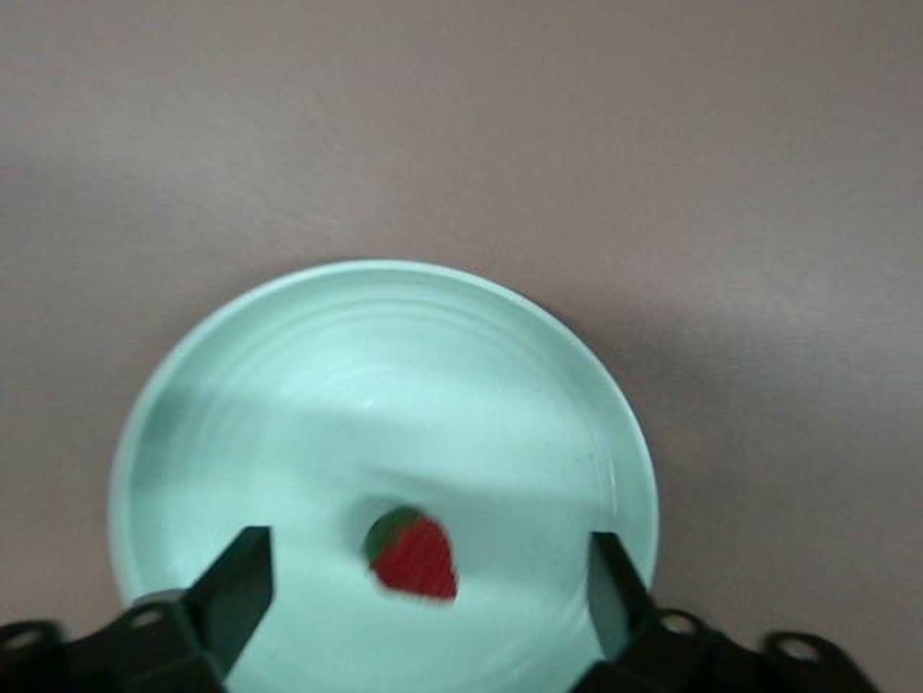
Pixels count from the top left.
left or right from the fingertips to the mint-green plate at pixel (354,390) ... left
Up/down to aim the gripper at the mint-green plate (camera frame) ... up
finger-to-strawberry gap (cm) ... 4.0
